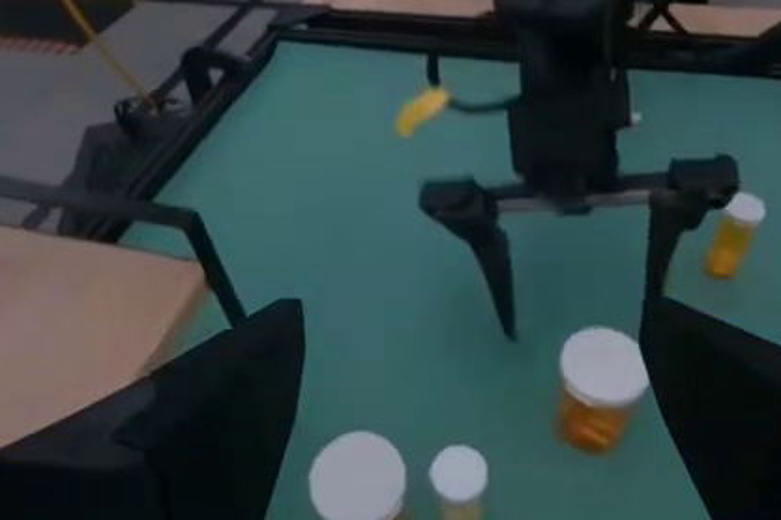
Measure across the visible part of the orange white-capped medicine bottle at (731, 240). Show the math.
Real size ≈ 6.3 cm
Edges: (715, 275), (753, 194)
Size in pixels = sqrt((753 - 715)^2 + (275 - 194)^2) = 89 px
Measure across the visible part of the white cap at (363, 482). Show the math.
Real size ≈ 4.4 cm
Edges: (309, 482), (405, 482)
Size in pixels = 405 - 309 = 96 px
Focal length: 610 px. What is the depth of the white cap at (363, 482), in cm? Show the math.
Distance = focal length * real size / size in pixels = 610 * 4.4 / 96 = 28.0 cm
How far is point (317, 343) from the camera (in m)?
0.41
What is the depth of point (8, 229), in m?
0.30
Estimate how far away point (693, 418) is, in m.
0.09
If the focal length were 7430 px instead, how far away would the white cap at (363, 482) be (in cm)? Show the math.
Distance = focal length * real size / size in pixels = 7430 * 4.4 / 96 = 340.5 cm
